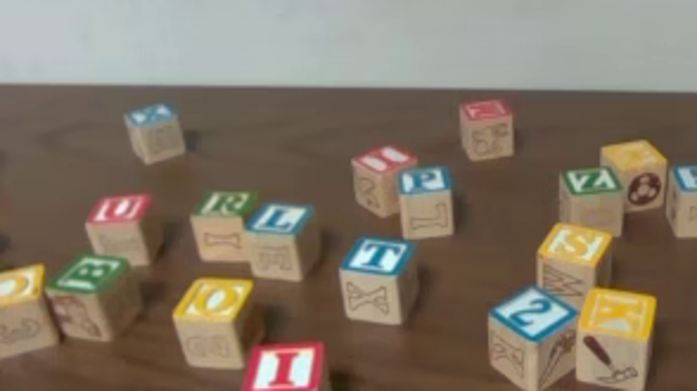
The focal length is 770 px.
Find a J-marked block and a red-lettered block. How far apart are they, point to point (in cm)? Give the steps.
J-marked block: at (532, 323), depth ~ 32.3 cm
Red-lettered block: at (122, 226), depth ~ 41.5 cm
Offset in the image plane ~ 21.6 cm
Depth offset = 41.5 - 32.3 = 9.2 cm
Distance = sqrt(offset in the image plane**2 + depth offset**2) = sqrt(21.6**2 + 9.2**2) = 23.5 cm
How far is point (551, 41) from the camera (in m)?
0.595
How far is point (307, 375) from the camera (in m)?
0.303
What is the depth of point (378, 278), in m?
0.362
